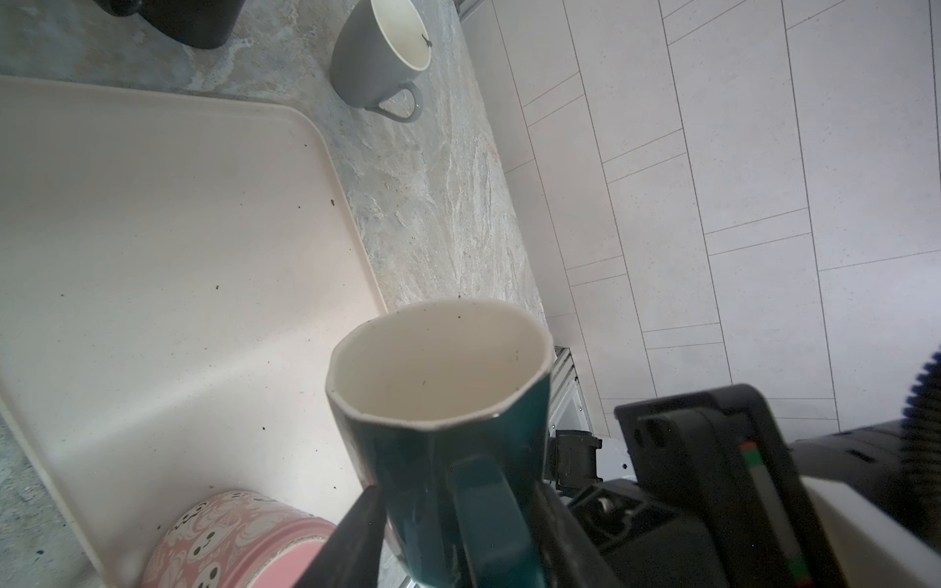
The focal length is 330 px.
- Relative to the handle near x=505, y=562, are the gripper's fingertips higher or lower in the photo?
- Higher.
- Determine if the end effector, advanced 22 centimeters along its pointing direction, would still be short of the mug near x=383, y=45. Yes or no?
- Yes.
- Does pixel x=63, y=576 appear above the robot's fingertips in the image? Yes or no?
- No.
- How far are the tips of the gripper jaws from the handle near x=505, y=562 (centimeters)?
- 3 centimeters.
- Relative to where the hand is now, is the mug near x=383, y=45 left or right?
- Left.
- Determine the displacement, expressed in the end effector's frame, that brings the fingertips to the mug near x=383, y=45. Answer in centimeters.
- Left by 6 centimeters, up by 16 centimeters, forward by 34 centimeters.
